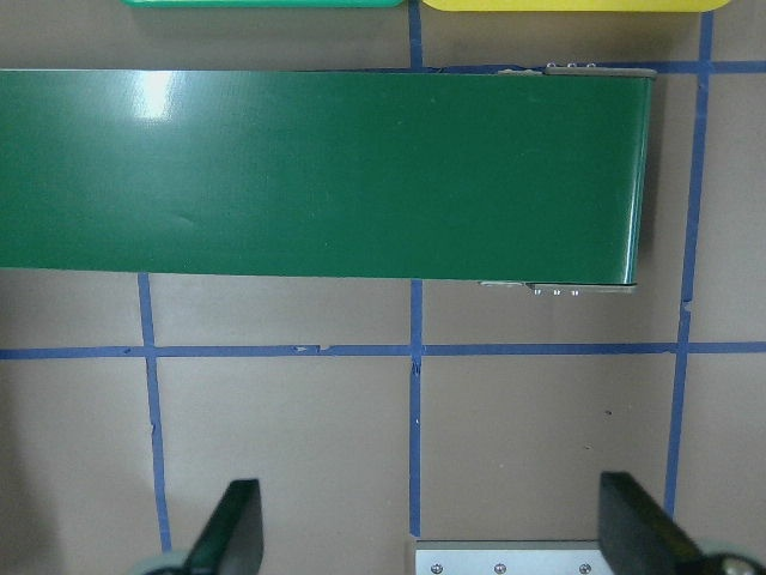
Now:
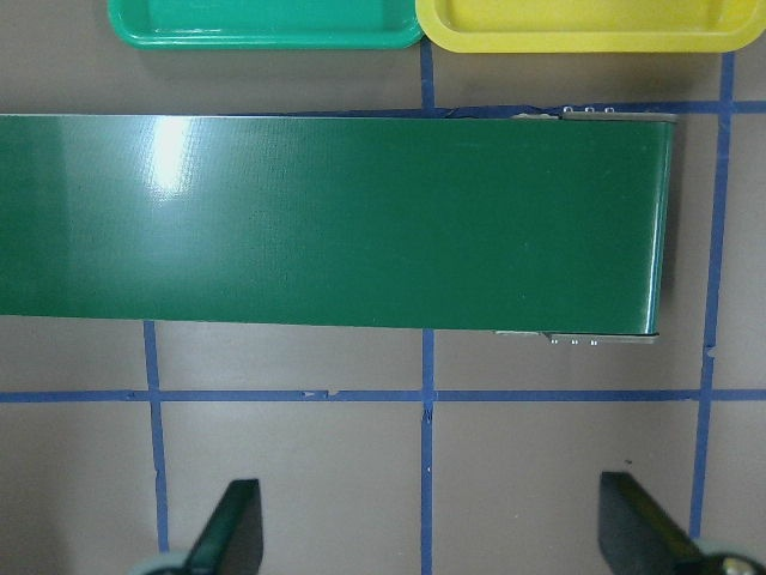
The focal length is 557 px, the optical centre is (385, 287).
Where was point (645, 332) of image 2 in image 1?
[624, 282]
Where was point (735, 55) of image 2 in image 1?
[714, 16]
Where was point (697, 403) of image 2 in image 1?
[674, 355]
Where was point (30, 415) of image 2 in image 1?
[27, 371]
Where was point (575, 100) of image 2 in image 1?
[558, 59]
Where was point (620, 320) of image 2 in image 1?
[600, 270]
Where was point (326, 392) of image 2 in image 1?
[317, 347]
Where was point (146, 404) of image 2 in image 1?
[142, 359]
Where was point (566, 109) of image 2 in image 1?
[549, 65]
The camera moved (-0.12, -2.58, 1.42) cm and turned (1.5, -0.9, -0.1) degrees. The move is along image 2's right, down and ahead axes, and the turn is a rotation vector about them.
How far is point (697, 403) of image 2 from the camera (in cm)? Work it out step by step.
Same point in image 1: (674, 355)
Lens distortion: small
Without the rotation = (674, 355) rotated by (-1.5, 0.9, 0.1) degrees = (686, 371)
Disparity in y = 371 - 403 = -32 px
Pixels from centre = 371 - 287 = 84 px
Depth = (focal length · move down - pixels from centre · move ahead) / disparity = (557 · (-2.58) - 84 · 1.42) / (-32) = (-1437.06 - 119.28) / (-32) = -1556.34 / (-32) = 48.6 cm
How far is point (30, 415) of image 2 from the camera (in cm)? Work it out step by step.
Same point in image 1: (27, 371)
Lens distortion: small
Without the rotation = (27, 371) rotated by (-1.5, 0.9, 0.1) degrees = (38, 384)
Disparity in y = 384 - 415 = -31 px
Pixels from centre = 384 - 287 = 97 px
Depth = (focal length · move down - pixels from centre · move ahead) / disparity = (557 · (-2.58) - 97 · 1.42) / (-31) = (-1437.06 - 137.74) / (-31) = -1574.8 / (-31) = 50.8 cm
